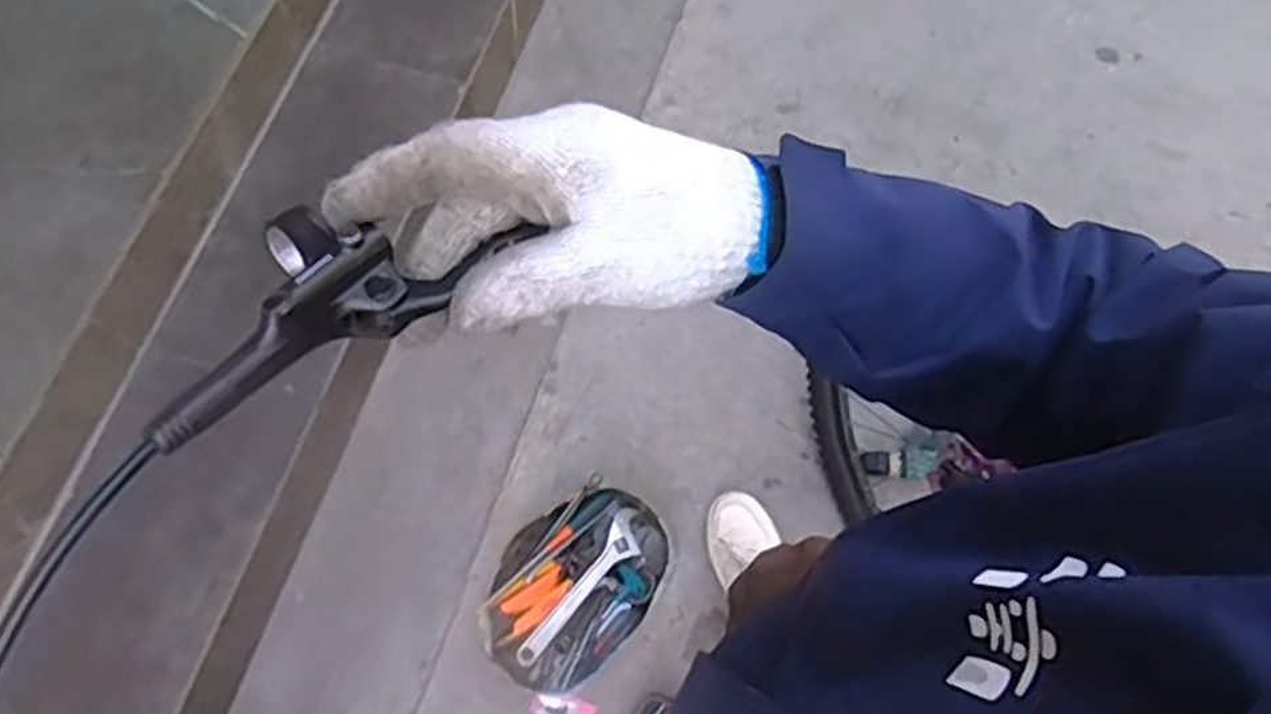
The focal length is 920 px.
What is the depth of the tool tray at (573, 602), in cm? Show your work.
Opposite edges: (646, 504), (498, 665)
Actual size ≈ 32.9 cm
Size in pixels = √((646 - 498)² + (665 - 504)²) = 219 px
Distance = focal length · actual size / size in pixels = 920 · 32.9 / 219 = 138.2 cm
